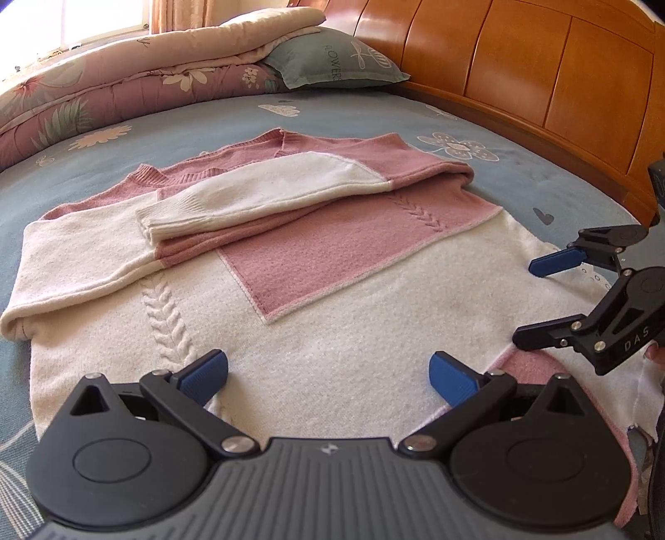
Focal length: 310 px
how far is it pixel x=171, y=243 to pixel x=99, y=251
(in cm) Answer: 6.8 centimeters
How far is pixel x=582, y=370 from me, looking through this camera (cm)? Answer: 16.1 centimeters
How far is pixel x=444, y=358 from where the picture was taken (cm)? Answer: 13.6 centimeters
Of pixel x=99, y=251 and pixel x=185, y=372, which sits deeper in the scene? Answer: Pixel x=99, y=251
Depth order question: does pixel x=204, y=436 come after pixel x=128, y=307 going away from the camera? (yes/no) Answer: No
How far from pixel x=204, y=436 is pixel x=185, y=372 (cm)? Answer: 5.4 centimeters
Camera-to-pixel x=171, y=243 range (cm)? Answer: 20.4 centimeters
